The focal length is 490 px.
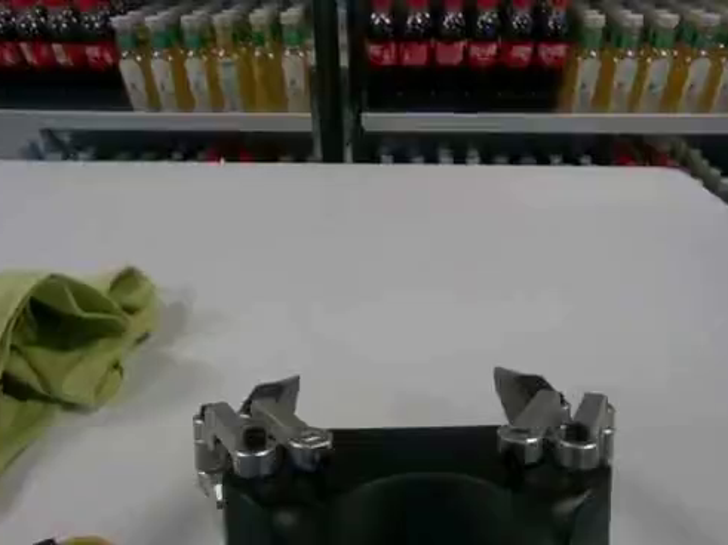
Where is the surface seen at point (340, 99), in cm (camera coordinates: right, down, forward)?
(-4.7, -34.5, 99.2)

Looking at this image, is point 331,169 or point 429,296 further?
point 331,169

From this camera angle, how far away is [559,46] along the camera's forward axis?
3.251ft

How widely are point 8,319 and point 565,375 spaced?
1.039ft

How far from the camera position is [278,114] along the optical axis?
3.582ft

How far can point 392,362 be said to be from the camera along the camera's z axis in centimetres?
31.7

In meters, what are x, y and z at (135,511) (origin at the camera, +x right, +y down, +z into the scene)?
(-0.108, 0.113, 0.234)

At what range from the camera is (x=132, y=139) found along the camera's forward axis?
138.1cm

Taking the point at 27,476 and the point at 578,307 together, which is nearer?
the point at 27,476

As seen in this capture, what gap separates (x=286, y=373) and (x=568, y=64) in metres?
0.992

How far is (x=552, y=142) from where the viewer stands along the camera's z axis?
1.261m

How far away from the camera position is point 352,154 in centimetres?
106.9

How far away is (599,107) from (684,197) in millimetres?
601

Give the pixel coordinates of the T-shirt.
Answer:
(12, 370)

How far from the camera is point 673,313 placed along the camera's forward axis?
35.1cm

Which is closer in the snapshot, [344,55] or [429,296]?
[429,296]

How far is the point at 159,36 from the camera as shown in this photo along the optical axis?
107.5 cm

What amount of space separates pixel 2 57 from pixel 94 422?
1191mm
